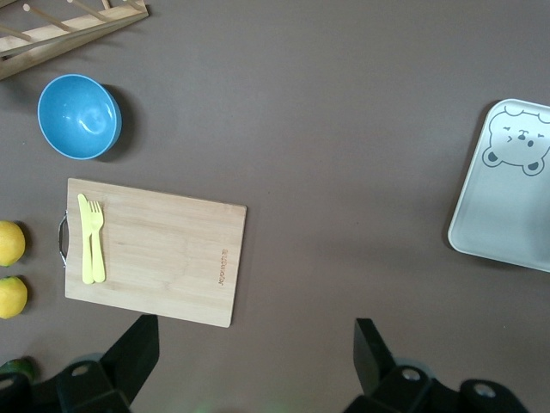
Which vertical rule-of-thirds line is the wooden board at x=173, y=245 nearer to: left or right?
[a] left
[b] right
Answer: a
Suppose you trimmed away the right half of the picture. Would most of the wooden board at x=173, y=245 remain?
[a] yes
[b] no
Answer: a
